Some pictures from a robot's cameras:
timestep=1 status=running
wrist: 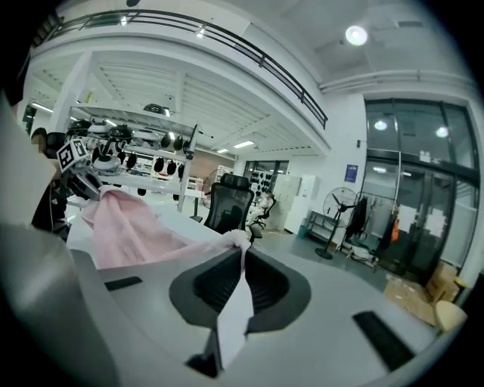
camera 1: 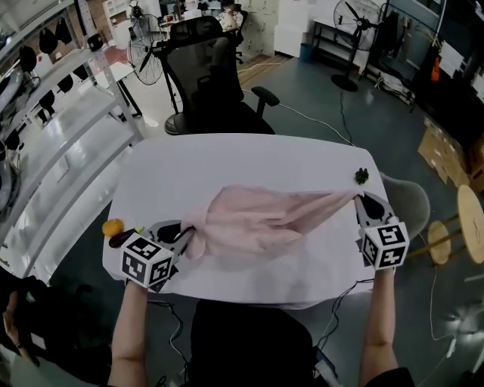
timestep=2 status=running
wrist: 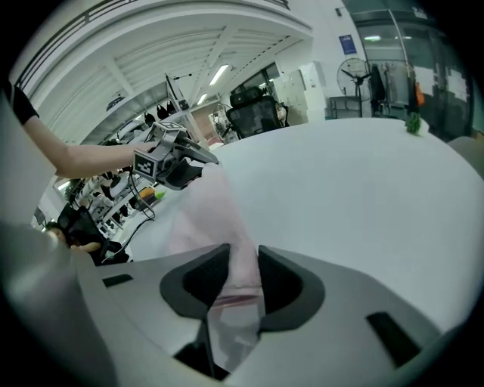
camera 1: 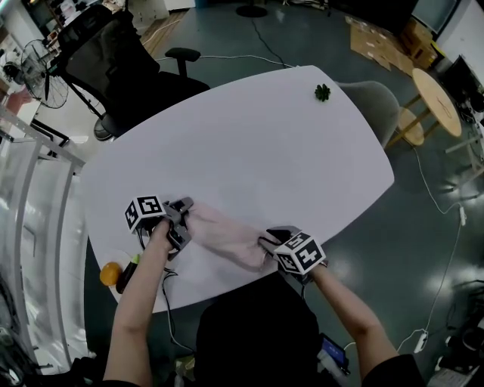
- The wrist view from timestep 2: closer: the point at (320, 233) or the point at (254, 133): the point at (320, 233)
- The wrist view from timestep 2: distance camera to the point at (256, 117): 1.02 m
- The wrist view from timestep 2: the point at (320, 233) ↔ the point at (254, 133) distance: 1.17 m
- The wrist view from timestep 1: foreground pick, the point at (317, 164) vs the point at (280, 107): the point at (280, 107)
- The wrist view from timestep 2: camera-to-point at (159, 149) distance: 0.19 m
